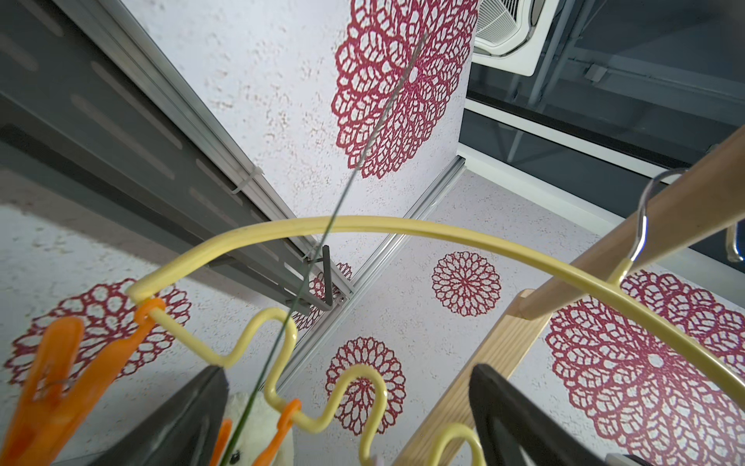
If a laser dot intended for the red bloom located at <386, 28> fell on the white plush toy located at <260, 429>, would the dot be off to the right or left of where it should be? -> Left
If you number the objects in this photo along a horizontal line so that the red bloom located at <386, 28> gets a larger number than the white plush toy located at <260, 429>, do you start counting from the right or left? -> Left
